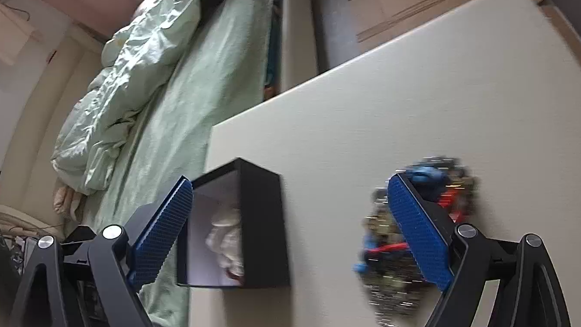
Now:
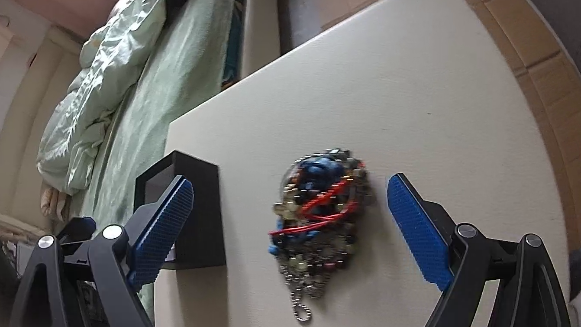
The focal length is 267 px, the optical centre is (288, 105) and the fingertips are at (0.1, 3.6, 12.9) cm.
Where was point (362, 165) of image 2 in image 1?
[470, 172]
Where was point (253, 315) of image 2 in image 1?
out of view
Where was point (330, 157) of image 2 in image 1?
[433, 165]
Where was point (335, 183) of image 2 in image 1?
[442, 193]
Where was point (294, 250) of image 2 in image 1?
[387, 267]
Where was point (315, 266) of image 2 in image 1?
[412, 283]
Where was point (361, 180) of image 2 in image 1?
[471, 188]
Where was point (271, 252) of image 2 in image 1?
[356, 270]
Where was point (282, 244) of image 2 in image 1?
[377, 262]
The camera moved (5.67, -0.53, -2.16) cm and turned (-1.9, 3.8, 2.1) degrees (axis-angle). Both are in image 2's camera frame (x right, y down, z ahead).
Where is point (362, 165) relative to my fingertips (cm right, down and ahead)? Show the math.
Match in image 1: (470, 172)
Lens distortion: too large to triangulate
Estimated depth ≈ 18.7 cm
Right of the camera ≈ 5.4 cm
Down from the camera ≈ 4.4 cm
Offset = (right, down, depth) - fingertips = (5.4, 4.4, 18.7) - (0.1, 3.6, 12.9) = (5.3, 0.8, 5.8) cm
Between the fingers? no
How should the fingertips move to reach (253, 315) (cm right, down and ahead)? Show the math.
Match in image 1: out of view, so can't triangulate
Estimated depth ≈ 18.0 cm
Right of the camera ≈ -3.1 cm
Down from the camera ≈ 18.6 cm
Offset = (right, down, depth) - fingertips = (-3.1, 18.6, 18.0) - (0.1, 3.6, 12.9) = (-3.2, 15.0, 5.1) cm
Between the fingers? no
